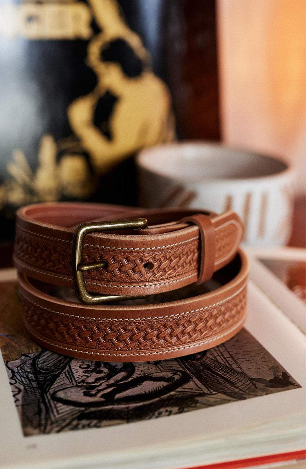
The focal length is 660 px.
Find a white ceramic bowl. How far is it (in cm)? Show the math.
Pixel: (221, 185)
Edges: (136, 160), (291, 206)
Apparent span = √((291 − 136)² + (206 − 160)²) = 162 px
Real span ≈ 14.1 cm
Depth = focal length × real span ÷ apparent span = 660 × 14.1 ÷ 162 = 57.4 cm
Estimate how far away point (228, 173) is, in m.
0.67
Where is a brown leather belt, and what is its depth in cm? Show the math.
Pixel: (132, 275)
Edges: (19, 272), (245, 287)
Apparent span = √((245 − 19)² + (287 − 272)²) = 226 px
Real span ≈ 13.9 cm
Depth = focal length × real span ÷ apparent span = 660 × 13.9 ÷ 226 = 40.6 cm
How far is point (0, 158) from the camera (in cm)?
59.9
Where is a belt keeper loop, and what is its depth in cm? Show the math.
Pixel: (205, 245)
Edges: (200, 213), (208, 279)
Apparent span = √((208 − 200)² + (279 − 213)²) = 66 px
Real span ≈ 4.2 cm
Depth = focal length × real span ÷ apparent span = 660 × 4.2 ÷ 66 = 42.0 cm
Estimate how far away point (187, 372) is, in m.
0.40
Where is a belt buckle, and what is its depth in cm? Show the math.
Pixel: (96, 265)
Edges: (81, 301), (111, 221)
Apparent span = √((111 − 81)² + (301 − 221)²) = 85 px
Real span ≈ 5.1 cm
Depth = focal length × real span ÷ apparent span = 660 × 5.1 ÷ 85 = 39.6 cm
